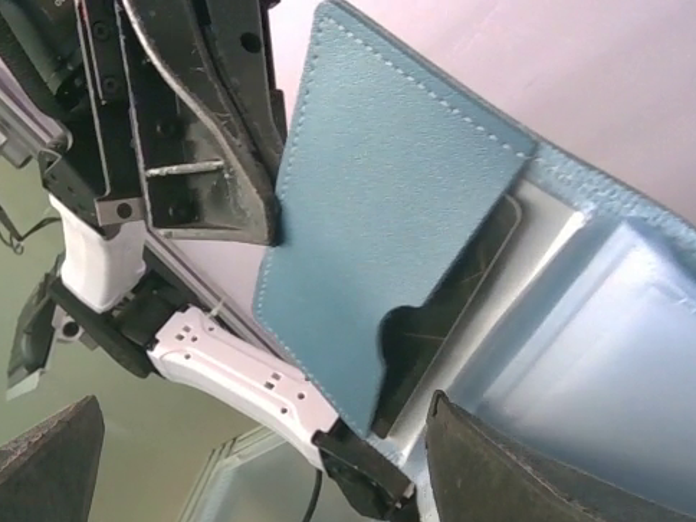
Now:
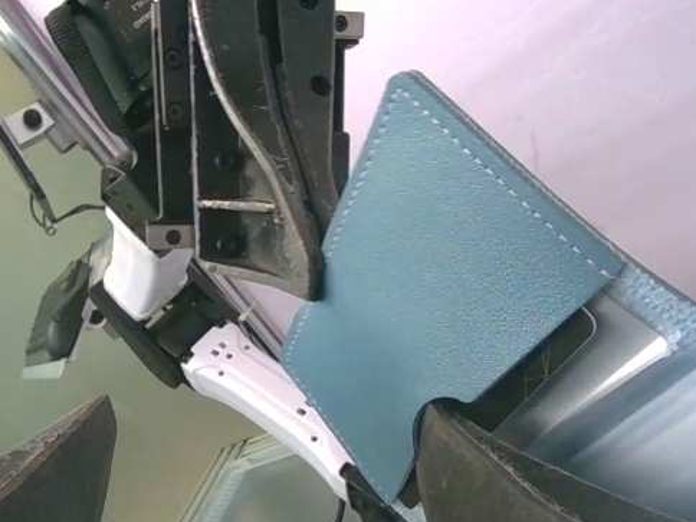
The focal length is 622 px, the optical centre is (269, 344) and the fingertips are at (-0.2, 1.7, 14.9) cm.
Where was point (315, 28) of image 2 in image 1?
out of view
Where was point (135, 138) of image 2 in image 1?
[69, 119]
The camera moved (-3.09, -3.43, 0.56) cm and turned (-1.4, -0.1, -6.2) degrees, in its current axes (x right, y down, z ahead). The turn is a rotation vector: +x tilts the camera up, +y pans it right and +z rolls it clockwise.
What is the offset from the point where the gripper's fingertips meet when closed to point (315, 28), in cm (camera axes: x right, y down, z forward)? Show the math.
Same point in image 1: out of view, so can't triangulate
Depth: about 20.6 cm
Right of the camera = (x - centre x) * depth / focal length = (315 - 269) * 20.6 / 622 = 1.5 cm
Down from the camera = (y - centre y) * depth / focal length = (28 - 344) * 20.6 / 622 = -10.5 cm
From the fingertips = (right, down, depth) - fingertips = (1.5, -10.5, 20.6) - (-0.2, 1.7, 14.9) = (1.7, -12.2, 5.7) cm
Between the fingers? no
